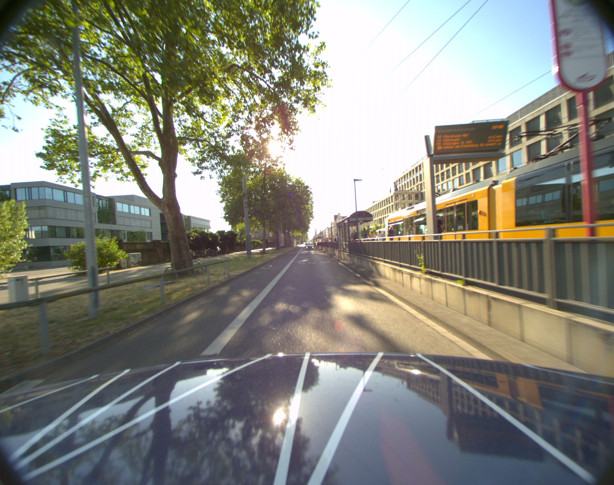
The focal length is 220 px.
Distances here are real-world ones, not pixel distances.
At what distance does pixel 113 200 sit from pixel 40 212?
15.7m

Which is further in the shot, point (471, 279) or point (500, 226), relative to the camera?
point (500, 226)

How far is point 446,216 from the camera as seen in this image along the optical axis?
11563 millimetres

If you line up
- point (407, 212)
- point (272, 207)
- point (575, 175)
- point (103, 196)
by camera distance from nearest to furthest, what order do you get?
1. point (575, 175)
2. point (407, 212)
3. point (272, 207)
4. point (103, 196)

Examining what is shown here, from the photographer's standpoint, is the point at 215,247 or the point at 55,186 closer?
the point at 215,247

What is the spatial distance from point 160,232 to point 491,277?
87.7m

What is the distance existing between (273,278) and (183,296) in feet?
13.4

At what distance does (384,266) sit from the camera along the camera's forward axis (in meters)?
8.15

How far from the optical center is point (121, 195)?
2719 inches

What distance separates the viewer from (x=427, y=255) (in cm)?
514

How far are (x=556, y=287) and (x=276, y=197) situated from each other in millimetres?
27037

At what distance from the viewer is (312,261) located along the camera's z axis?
1768 cm

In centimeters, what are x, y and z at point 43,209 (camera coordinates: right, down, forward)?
(-5114, -685, 4160)

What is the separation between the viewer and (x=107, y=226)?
176ft

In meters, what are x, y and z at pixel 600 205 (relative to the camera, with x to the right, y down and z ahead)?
(3.06, -0.41, 2.26)

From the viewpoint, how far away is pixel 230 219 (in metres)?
27.0

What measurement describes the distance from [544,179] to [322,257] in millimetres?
16124

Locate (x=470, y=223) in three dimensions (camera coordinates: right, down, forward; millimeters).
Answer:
(7461, -985, 9908)

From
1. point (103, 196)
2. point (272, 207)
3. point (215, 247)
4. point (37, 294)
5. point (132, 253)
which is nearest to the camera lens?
point (37, 294)

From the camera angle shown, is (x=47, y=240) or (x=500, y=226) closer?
(x=500, y=226)

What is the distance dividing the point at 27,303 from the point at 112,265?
36.0 ft

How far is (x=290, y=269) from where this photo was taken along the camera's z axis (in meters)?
13.5

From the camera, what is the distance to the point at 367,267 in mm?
10022
